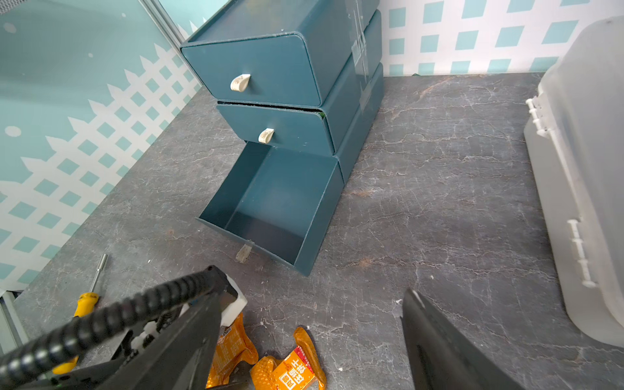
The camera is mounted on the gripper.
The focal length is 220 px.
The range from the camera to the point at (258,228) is 37.3 cm.
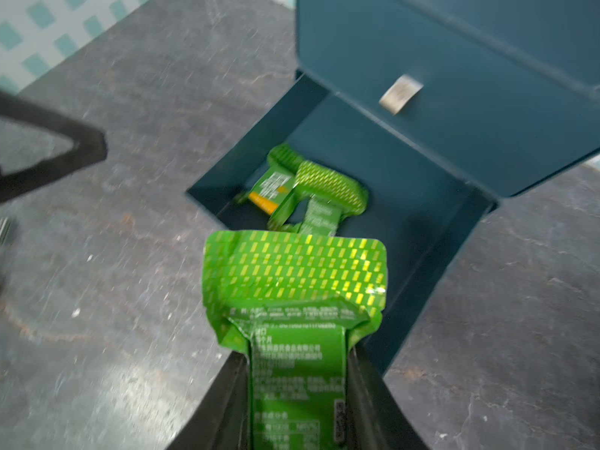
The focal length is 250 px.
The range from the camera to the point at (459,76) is 14.0 cm.
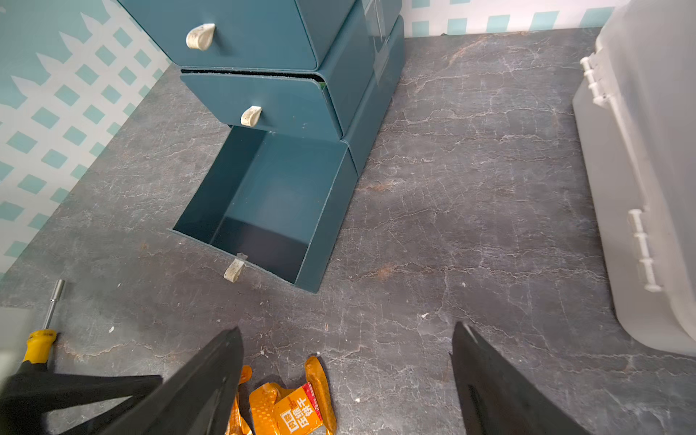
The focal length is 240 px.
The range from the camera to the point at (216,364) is 7.9 cm.
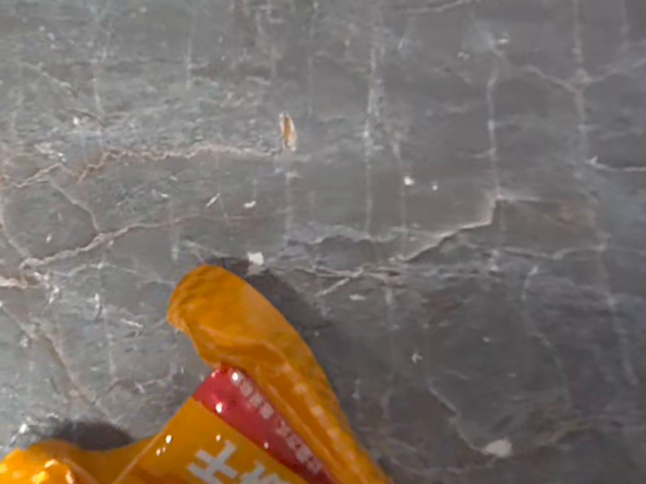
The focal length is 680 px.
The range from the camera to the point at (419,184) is 13.3 cm.
